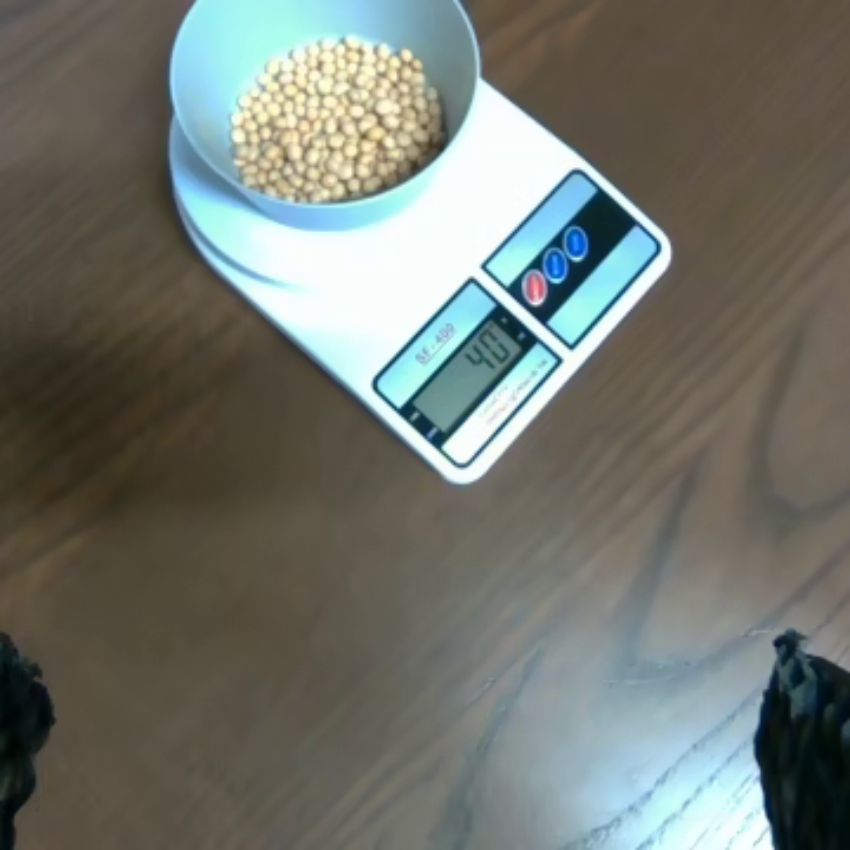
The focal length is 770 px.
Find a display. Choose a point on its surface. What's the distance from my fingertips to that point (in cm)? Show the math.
Where the fingertips would meet: pixel (399, 697), depth ≈ 9.5 cm
Display: pixel (487, 352), depth ≈ 34.0 cm
Ahead = object depth - fingertip depth = 34.0 - 9.5 = 24.5 cm
Right of the fingertips ≈ 3.6 cm
Down from the fingertips ≈ -6.6 cm
Straight-line distance = sqrt(ahead^2 + right^2 + down^2) = sqrt(24.5^2 + 3.6^2 + (-6.6)^2) = 25.6 cm
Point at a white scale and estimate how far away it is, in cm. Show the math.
Pixel: (452, 305)
Edges: (293, 338), (507, 99)
Apparent size = sqrt((507 - 293)^2 + (338 - 99)^2) = 321 px
True size ≈ 15.3 cm
Distance = focal length * true size / apparent size = 770 * 15.3 / 321 = 36.7 cm
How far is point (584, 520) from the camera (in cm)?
34.3
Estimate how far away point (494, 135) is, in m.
0.36
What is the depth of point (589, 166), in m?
0.36
